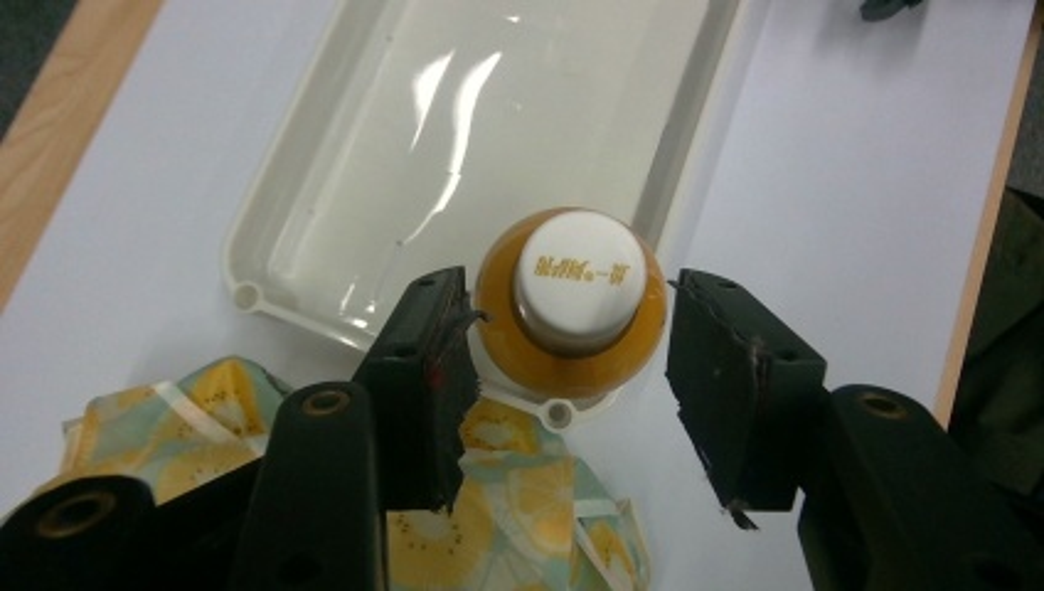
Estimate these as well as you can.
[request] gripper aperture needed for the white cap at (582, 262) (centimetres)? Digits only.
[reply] 2.4
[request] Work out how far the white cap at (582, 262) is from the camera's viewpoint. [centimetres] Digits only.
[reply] 9.9
